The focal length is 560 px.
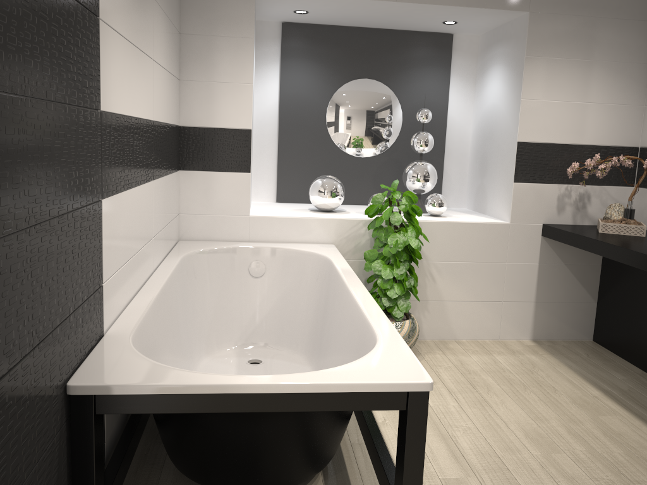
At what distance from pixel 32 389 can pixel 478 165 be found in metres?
3.79

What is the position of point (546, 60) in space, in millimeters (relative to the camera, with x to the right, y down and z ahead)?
(1488, -1087, 3730)

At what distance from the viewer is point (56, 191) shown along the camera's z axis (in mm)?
1389

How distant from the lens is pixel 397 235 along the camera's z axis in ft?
11.2

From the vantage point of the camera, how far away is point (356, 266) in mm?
3786

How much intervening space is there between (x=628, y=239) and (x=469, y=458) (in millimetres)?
1770

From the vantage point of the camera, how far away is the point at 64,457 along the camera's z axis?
1.50 metres

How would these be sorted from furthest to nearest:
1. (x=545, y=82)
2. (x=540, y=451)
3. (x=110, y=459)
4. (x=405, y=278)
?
(x=545, y=82) → (x=405, y=278) → (x=540, y=451) → (x=110, y=459)

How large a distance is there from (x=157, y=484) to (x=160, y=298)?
28.9 inches

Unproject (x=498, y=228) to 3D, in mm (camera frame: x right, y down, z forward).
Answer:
(1205, 29, 3863)

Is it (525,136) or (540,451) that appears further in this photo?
(525,136)

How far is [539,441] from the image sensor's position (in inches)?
103

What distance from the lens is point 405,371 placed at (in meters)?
1.66

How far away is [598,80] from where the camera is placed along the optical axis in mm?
3789

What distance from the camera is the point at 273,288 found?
3.55 meters

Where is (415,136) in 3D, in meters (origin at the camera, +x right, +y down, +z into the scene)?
(0.69, -0.65, 4.19)

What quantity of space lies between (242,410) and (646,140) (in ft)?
11.5

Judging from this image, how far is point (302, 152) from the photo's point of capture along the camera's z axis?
4.45m

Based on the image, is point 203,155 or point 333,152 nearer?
point 203,155

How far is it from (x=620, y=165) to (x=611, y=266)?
710 mm

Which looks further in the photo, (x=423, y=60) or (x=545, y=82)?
(x=423, y=60)

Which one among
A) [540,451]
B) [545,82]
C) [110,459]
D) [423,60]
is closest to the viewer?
[110,459]

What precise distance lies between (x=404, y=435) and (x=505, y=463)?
3.43 feet
